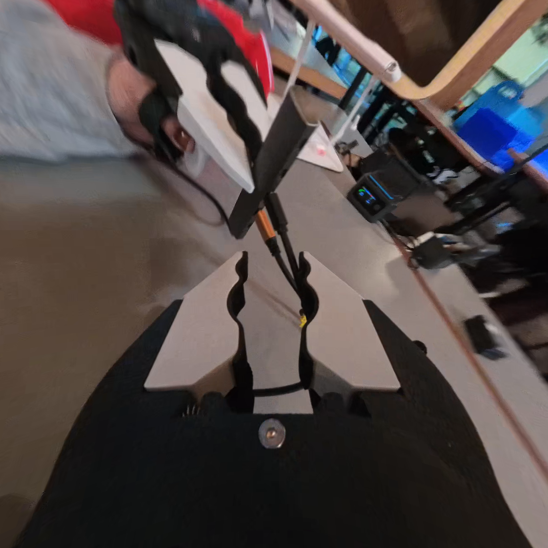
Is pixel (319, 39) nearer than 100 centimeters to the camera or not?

no

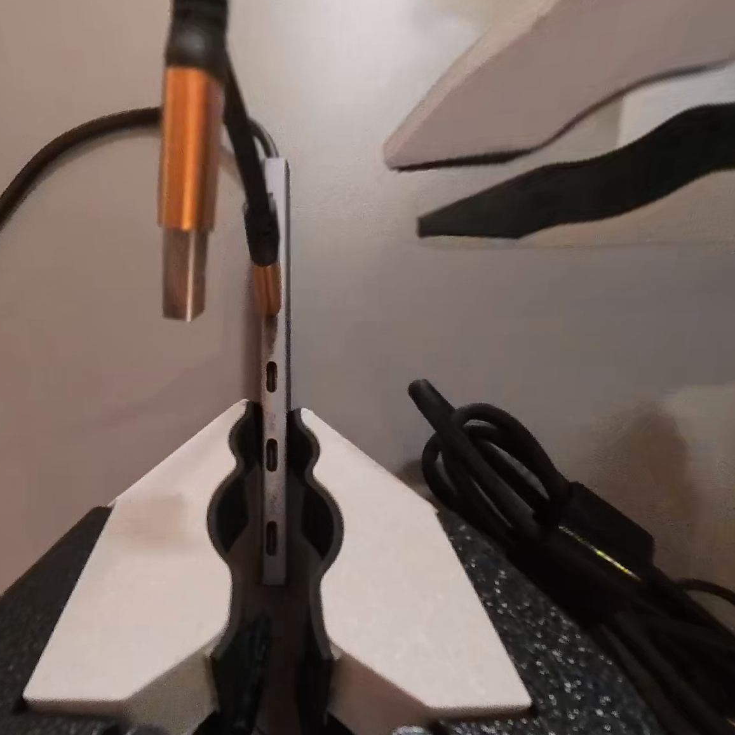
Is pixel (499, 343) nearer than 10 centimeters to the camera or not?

no

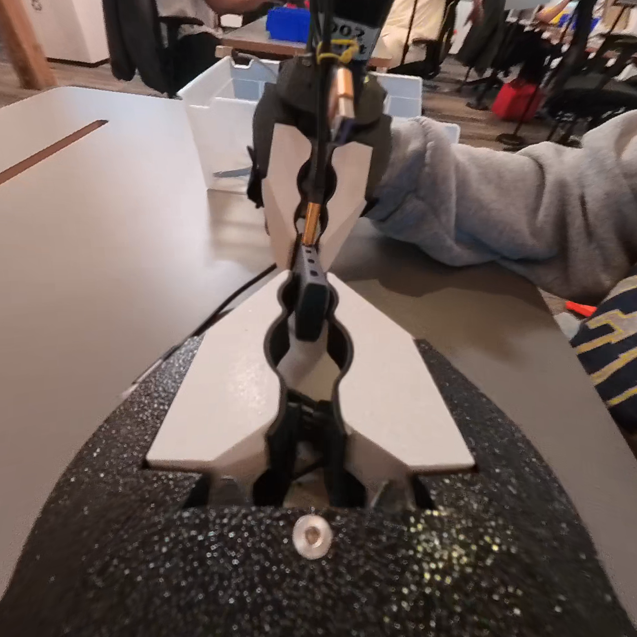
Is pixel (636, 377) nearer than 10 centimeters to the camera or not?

no

